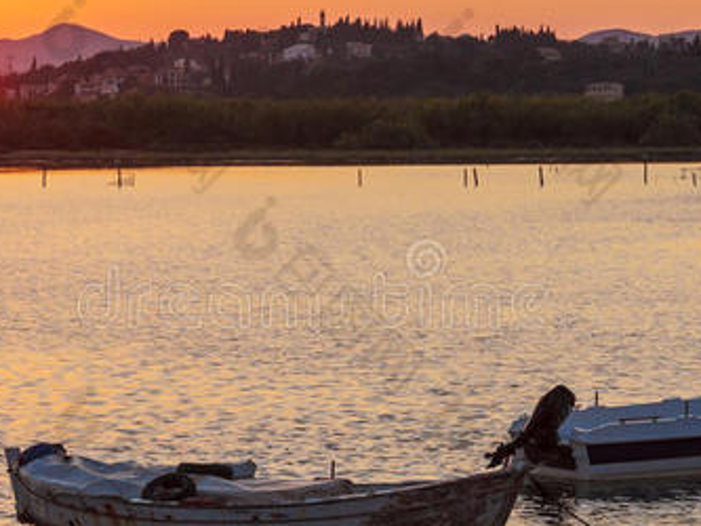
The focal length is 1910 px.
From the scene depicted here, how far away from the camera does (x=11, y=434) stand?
46.5m

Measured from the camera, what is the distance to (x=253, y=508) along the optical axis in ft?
100

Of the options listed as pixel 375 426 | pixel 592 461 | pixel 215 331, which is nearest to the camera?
pixel 592 461

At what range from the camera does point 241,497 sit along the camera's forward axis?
102ft

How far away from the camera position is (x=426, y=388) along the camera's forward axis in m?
53.6

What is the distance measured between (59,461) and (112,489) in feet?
6.65

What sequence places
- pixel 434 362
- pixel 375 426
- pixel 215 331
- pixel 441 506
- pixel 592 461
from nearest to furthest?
pixel 441 506 < pixel 592 461 < pixel 375 426 < pixel 434 362 < pixel 215 331

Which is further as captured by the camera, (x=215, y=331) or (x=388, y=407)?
(x=215, y=331)

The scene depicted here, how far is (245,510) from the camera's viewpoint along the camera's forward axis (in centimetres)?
3064

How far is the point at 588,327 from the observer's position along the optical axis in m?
71.5

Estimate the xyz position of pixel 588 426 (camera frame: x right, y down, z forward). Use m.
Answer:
(4.95, 3.40, 39.85)

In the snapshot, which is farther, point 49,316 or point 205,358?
point 49,316

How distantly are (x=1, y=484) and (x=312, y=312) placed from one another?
41.1 metres

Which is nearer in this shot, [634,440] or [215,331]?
[634,440]

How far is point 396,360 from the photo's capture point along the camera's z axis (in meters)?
60.8

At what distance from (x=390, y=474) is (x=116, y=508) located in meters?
9.24

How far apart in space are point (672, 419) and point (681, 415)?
3.90 ft

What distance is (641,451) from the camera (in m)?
38.7

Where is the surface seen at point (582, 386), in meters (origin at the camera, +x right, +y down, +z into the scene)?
(6.55, 3.49, 54.16)

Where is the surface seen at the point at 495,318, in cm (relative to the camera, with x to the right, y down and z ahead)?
(573, 220, 7544)

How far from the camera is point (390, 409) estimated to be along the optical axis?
4942cm

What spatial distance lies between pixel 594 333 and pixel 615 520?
33.7 meters

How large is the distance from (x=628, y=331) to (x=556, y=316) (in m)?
6.70
